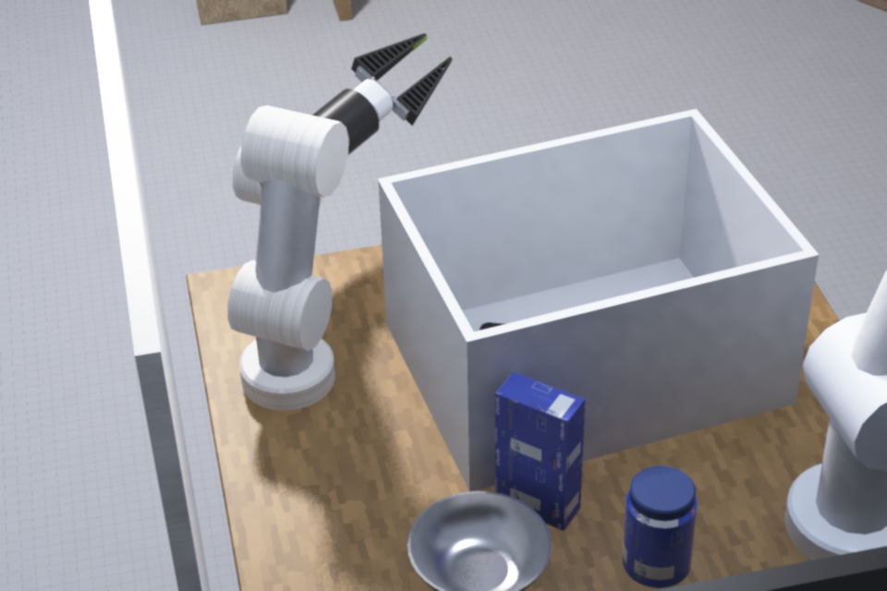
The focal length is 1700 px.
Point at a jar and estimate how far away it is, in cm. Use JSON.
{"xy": [660, 526], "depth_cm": 168.5}
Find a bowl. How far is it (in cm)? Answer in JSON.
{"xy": [479, 543], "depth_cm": 179.7}
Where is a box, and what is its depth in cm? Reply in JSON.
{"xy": [540, 448], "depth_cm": 175.5}
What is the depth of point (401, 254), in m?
1.91
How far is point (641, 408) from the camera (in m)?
1.87
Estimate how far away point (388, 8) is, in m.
4.39
